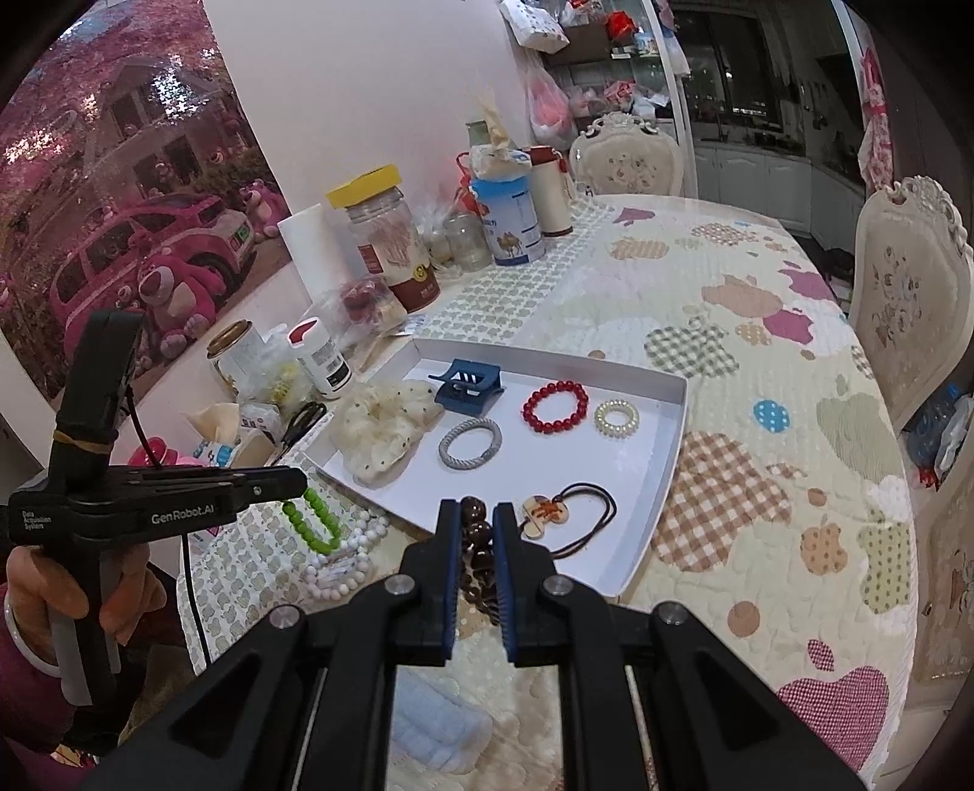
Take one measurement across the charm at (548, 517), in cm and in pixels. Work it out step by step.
Actual size ≈ 3.1 cm
Edge pixels: (528, 517), (568, 517)
Size in pixels = 568 - 528 = 40 px
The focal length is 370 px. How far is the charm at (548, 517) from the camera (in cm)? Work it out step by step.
Distance = focal length · actual size / size in pixels = 370 · 3.1 / 40 = 28.7 cm
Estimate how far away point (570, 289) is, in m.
0.523
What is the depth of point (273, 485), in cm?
19.5
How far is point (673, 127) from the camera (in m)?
1.078
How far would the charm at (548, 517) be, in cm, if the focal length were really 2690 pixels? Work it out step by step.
Distance = focal length · actual size / size in pixels = 2690 · 3.1 / 40 = 208.5 cm
